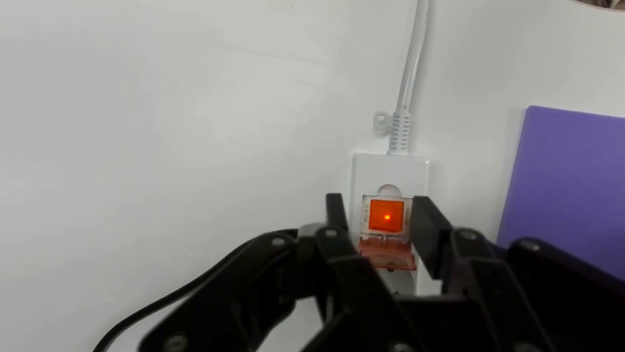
| true width of the orange switch at [385, 210] (metres) | 0.021 |
